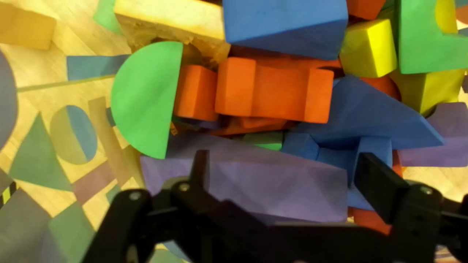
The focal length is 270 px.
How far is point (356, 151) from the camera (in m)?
0.197
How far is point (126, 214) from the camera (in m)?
0.094
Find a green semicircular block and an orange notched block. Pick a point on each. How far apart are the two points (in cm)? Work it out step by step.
Green semicircular block: pixel (146, 98), depth ≈ 17.4 cm
Orange notched block: pixel (278, 95), depth ≈ 18.0 cm
Difference in the image plane ≈ 8.7 cm
Depth difference = 18.0 − 17.4 = 0.6 cm
Distance = √(difference in the image plane² + depth difference²) = √(8.7² + 0.6²) = 8.7 cm
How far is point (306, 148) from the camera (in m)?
0.205
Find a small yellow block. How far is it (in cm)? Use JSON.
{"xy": [369, 47], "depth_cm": 18.7}
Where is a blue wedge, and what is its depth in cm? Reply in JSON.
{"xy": [365, 113], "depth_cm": 19.0}
